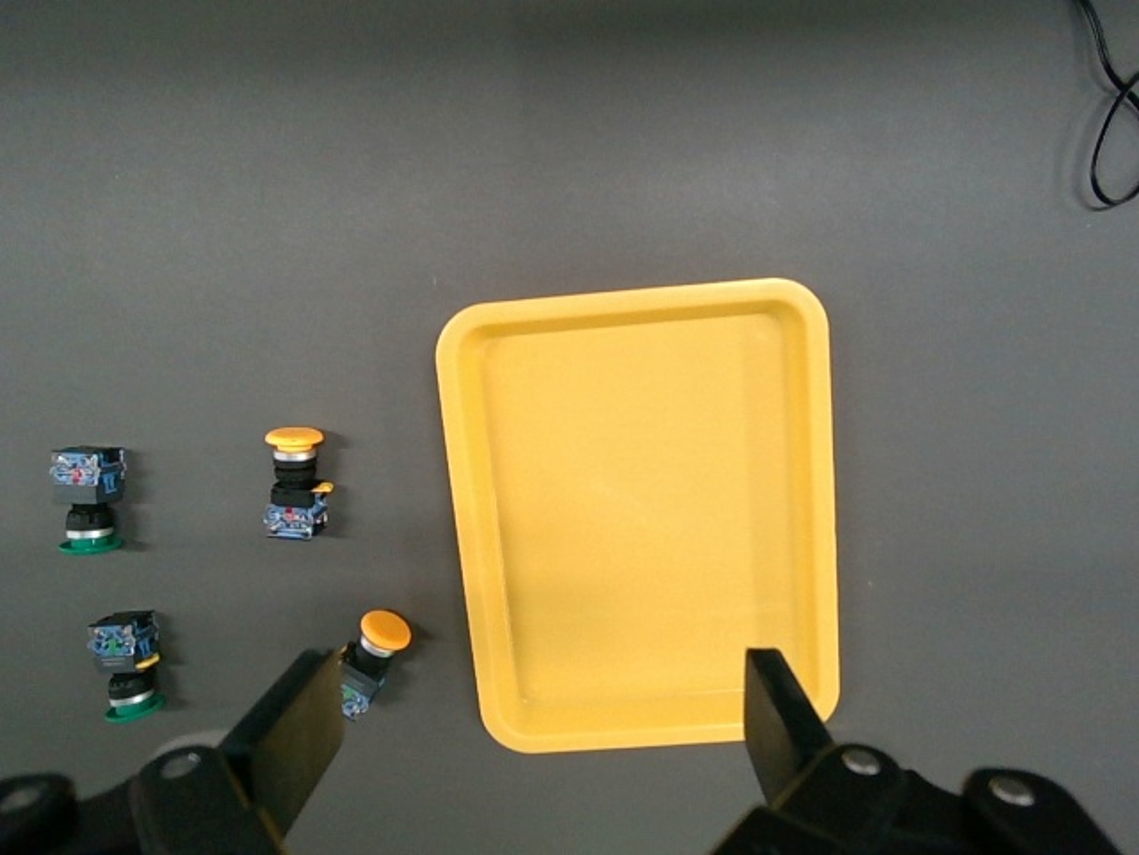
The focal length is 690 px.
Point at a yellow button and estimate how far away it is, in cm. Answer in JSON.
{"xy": [385, 631], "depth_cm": 51.4}
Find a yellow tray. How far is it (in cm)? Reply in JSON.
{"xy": [643, 462], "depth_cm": 50.3}
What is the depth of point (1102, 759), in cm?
52.6
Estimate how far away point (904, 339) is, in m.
0.482
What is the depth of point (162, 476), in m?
0.524
